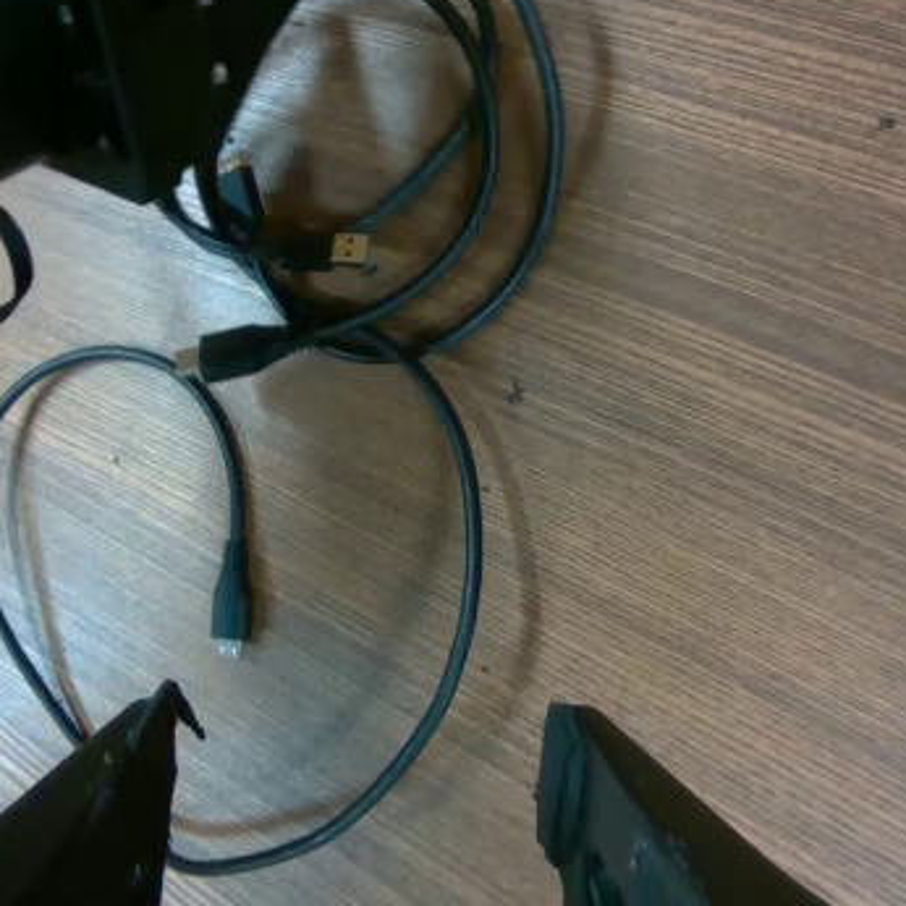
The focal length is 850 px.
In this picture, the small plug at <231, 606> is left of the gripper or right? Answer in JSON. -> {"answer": "left"}
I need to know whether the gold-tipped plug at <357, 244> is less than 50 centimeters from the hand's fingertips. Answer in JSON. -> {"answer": true}
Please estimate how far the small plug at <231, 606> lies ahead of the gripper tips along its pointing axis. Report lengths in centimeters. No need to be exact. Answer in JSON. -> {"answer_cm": 20}
